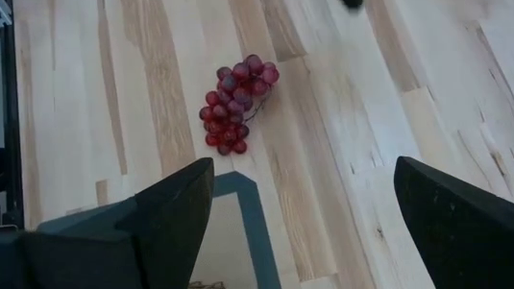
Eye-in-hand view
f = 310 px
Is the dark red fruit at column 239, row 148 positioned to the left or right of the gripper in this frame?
Left for the dark red fruit at column 239, row 148.

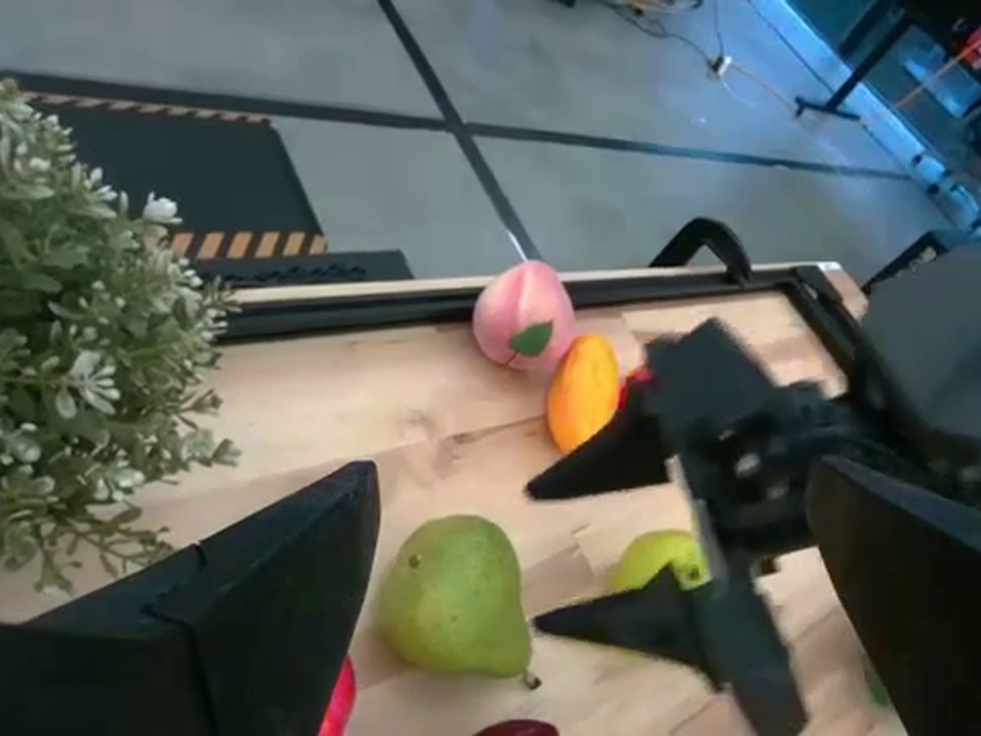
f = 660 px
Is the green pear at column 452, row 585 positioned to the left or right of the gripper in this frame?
Left for the green pear at column 452, row 585.

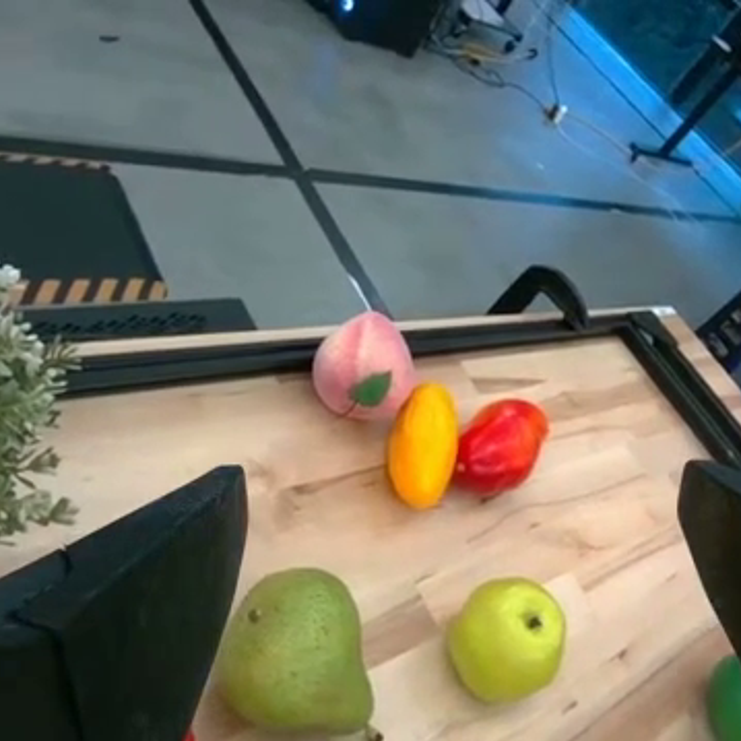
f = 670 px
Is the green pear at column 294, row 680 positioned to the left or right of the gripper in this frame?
Left for the green pear at column 294, row 680.

